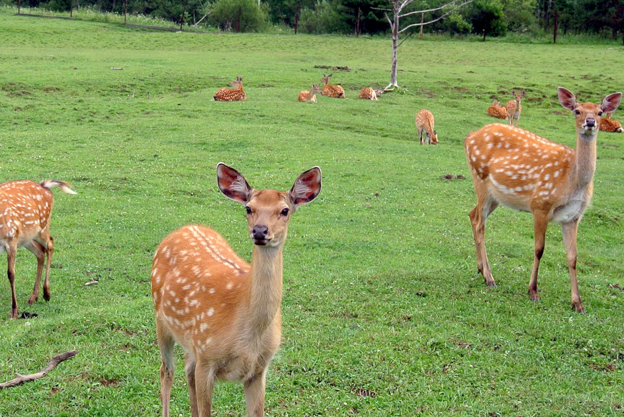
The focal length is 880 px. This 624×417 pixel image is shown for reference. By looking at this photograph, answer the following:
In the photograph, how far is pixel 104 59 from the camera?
45.9m

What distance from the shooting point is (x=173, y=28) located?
234ft

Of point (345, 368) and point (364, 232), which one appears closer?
point (345, 368)

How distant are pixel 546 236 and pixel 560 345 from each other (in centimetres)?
789

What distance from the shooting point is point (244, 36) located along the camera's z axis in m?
64.8

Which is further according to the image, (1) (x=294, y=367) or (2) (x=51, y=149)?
(2) (x=51, y=149)

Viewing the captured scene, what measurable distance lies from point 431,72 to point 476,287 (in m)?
34.8

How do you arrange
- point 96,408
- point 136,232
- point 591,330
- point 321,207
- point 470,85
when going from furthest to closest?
point 470,85
point 321,207
point 136,232
point 591,330
point 96,408

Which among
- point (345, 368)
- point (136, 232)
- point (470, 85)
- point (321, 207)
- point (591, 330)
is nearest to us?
point (345, 368)

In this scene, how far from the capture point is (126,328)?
10.8 metres

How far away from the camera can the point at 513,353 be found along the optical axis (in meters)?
11.0

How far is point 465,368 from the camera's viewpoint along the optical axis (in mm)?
10362

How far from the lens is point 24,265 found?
50.0ft

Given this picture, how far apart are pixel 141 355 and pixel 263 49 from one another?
4977 cm

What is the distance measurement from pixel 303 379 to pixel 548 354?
3283 millimetres

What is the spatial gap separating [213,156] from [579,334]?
14.3 meters

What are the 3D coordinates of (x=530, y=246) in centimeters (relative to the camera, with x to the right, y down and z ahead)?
(408, 71, 1726)

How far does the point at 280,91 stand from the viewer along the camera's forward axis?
38307 millimetres

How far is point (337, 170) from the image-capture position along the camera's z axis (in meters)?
24.1

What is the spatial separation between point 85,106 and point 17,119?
11.2ft

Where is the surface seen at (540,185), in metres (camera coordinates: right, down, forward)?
(3.40, -0.35, 13.76)

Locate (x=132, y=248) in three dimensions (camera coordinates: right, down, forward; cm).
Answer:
(-331, 74, 1605)

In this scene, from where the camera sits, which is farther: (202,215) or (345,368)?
(202,215)
